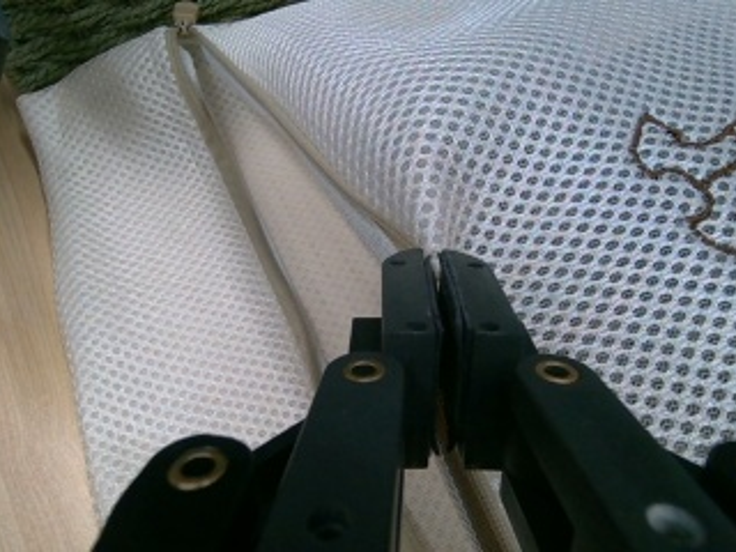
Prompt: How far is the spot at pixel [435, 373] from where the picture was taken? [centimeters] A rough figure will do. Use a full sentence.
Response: Along the camera's viewing axis, the spot at pixel [435, 373] is 8 cm out.

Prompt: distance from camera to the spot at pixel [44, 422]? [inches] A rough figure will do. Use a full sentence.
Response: The depth of the spot at pixel [44, 422] is 7 in.

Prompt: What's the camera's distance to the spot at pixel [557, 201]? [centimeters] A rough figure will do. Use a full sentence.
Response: From the viewpoint of this photo, the spot at pixel [557, 201] is 16 cm away.

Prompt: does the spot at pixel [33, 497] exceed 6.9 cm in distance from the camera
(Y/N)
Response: Y.

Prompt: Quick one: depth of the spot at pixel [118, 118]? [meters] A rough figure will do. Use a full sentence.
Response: The spot at pixel [118, 118] appears at a camera distance of 0.22 m.

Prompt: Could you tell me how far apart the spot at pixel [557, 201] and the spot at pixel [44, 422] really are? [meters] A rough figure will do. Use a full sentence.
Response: Measured point to point, the spot at pixel [557, 201] and the spot at pixel [44, 422] are 0.19 m apart.

